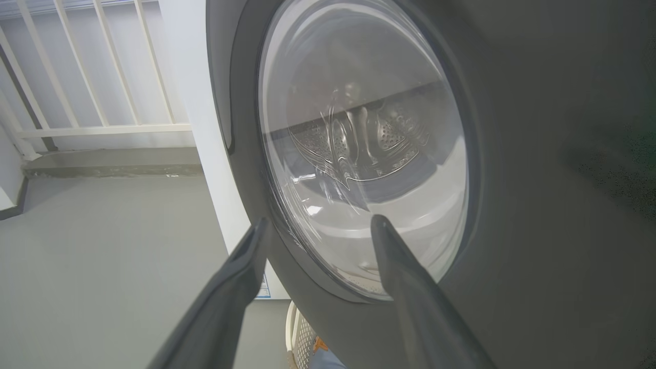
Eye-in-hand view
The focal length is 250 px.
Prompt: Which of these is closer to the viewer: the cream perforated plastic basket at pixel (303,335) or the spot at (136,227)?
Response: The cream perforated plastic basket at pixel (303,335)

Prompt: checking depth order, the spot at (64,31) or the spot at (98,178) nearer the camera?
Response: The spot at (64,31)

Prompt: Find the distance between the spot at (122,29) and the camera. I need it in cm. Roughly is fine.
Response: About 102 centimeters

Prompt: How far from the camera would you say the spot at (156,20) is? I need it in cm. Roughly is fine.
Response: About 99 centimeters

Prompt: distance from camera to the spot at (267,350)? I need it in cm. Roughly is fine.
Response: About 54 centimeters

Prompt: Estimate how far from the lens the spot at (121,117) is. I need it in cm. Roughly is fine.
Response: About 120 centimeters

